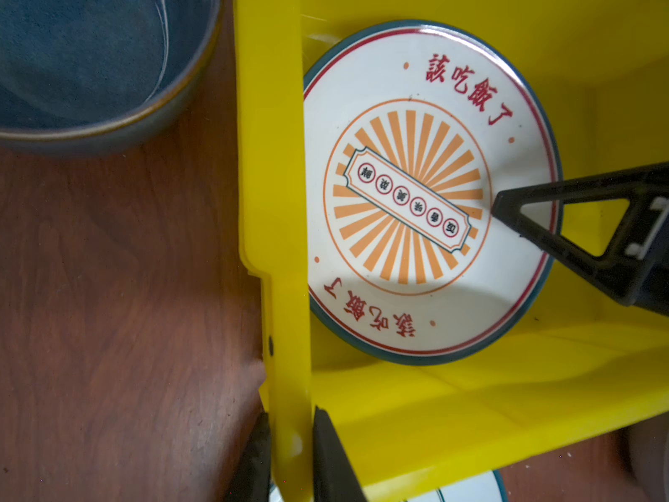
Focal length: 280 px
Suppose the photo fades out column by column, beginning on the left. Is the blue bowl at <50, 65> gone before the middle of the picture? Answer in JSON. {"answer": "yes"}
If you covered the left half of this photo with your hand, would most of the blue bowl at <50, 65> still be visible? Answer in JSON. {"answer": "no"}
